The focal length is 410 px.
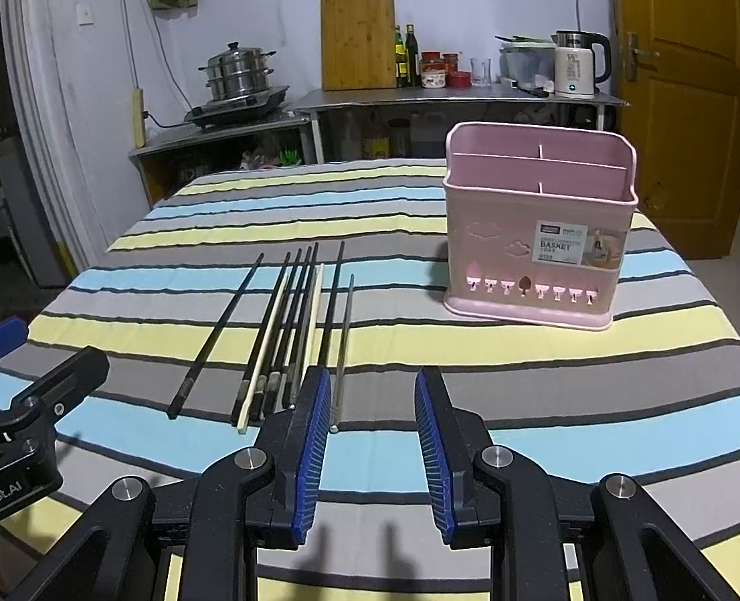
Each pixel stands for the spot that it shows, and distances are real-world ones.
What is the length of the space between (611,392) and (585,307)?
79 mm

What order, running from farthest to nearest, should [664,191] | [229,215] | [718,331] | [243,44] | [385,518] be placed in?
[243,44] → [664,191] → [229,215] → [718,331] → [385,518]

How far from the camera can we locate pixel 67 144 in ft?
3.410

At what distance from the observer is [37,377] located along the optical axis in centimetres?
30.8

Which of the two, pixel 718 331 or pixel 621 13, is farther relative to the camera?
pixel 621 13

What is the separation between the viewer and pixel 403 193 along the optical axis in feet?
1.853

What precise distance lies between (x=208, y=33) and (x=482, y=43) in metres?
1.220

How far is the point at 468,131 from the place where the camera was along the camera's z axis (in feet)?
1.103

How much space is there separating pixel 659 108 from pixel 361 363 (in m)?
1.613

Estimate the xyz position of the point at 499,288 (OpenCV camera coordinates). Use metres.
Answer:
(0.103, -0.009, 0.318)

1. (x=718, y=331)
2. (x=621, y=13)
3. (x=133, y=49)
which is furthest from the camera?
(x=133, y=49)

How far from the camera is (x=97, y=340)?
35.2cm

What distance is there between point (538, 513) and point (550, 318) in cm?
27.4

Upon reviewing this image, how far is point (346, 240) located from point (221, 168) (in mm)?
1286

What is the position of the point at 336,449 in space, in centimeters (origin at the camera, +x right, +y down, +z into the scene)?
(-2.1, 9.2, 24.1)

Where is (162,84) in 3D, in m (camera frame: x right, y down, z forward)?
(-0.911, -0.926, 1.448)

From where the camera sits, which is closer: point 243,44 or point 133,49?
point 133,49

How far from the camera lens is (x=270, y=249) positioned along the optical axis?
467 mm

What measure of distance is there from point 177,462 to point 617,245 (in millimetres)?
341

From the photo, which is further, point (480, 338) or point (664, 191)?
point (664, 191)

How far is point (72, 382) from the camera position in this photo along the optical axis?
13.6cm

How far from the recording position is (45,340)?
14.03 inches

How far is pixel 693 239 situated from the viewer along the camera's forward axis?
1476mm
